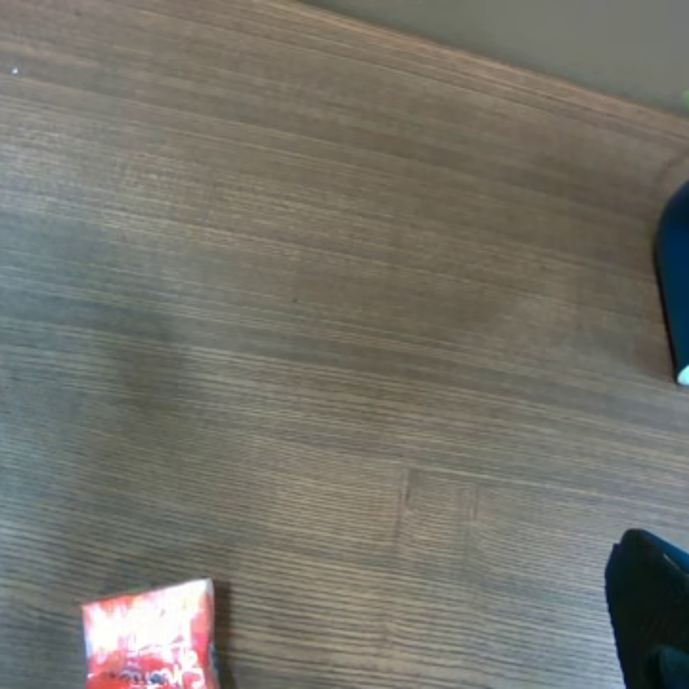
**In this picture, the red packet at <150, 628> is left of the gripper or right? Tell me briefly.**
Compared with the jaws, the red packet at <150, 628> is off to the left.

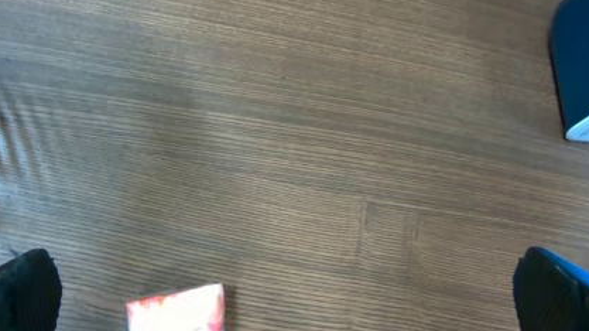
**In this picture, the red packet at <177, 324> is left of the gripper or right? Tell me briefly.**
Compared with the jaws, the red packet at <177, 324> is off to the left.

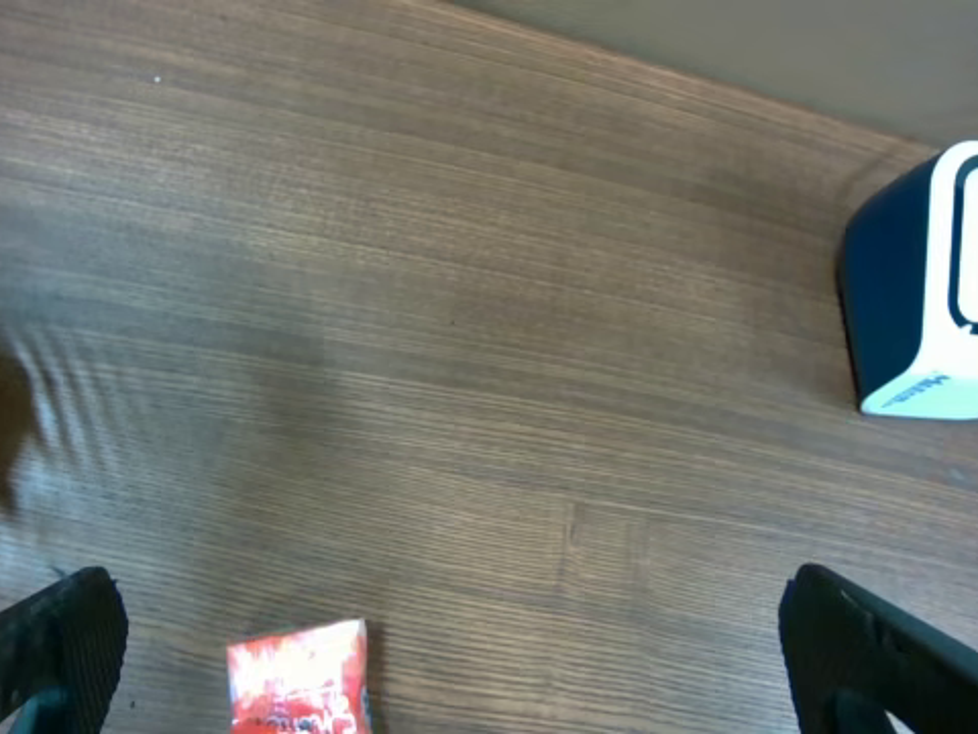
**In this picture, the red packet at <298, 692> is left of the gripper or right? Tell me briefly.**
Compared with the jaws, the red packet at <298, 692> is off to the left.

